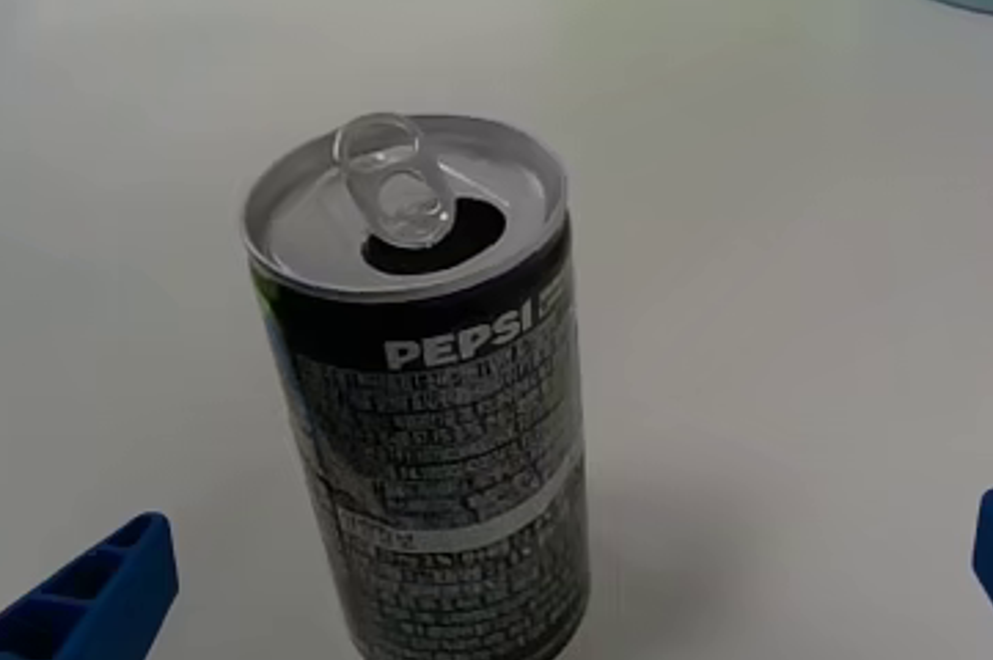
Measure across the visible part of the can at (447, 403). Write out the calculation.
Real span ≈ 4.9 cm
Endpoints: (289, 413), (578, 395)
Span in the image = √((578 - 289)² + (413 - 395)²) = 290 px
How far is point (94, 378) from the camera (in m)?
0.295
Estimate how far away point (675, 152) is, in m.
0.381
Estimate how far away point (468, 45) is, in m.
0.460
